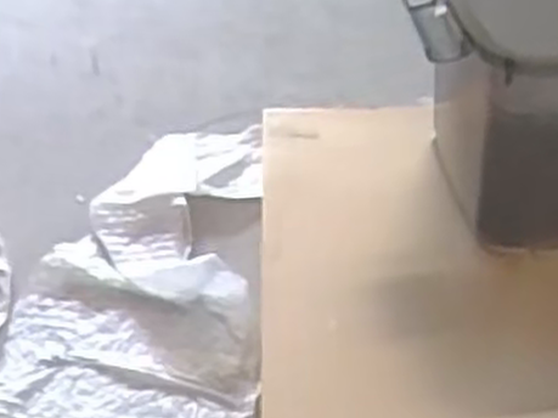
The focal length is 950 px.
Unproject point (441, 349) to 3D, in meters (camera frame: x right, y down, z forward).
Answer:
(0.160, 0.138, 0.920)

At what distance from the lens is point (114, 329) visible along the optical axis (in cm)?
133.3

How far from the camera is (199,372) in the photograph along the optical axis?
4.208 ft

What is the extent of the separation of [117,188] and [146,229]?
0.331ft

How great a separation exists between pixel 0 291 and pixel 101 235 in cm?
19.7

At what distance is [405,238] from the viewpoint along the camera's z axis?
1021 millimetres

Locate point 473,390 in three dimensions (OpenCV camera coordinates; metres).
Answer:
(0.191, 0.178, 0.913)

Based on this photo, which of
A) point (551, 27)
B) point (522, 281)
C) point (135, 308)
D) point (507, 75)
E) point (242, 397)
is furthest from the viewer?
point (135, 308)

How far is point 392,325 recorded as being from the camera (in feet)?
3.067

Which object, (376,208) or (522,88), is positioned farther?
(376,208)

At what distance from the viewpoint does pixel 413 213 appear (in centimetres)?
100.4

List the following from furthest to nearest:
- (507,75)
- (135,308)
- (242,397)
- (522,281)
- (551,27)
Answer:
(135,308) > (242,397) > (551,27) > (522,281) > (507,75)

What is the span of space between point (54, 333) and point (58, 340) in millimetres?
18

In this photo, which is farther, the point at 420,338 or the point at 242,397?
the point at 242,397

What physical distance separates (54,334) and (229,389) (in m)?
0.265

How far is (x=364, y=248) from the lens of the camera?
102.2 cm

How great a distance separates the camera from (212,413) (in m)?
1.222

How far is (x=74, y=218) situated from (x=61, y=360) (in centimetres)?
38.5

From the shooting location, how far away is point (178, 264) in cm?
135.6

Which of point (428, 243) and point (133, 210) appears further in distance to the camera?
point (133, 210)

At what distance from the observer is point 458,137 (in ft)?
3.086

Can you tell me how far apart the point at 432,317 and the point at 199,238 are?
0.699 m

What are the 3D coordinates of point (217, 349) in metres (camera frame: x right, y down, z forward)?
(-0.087, 0.197, 1.321)
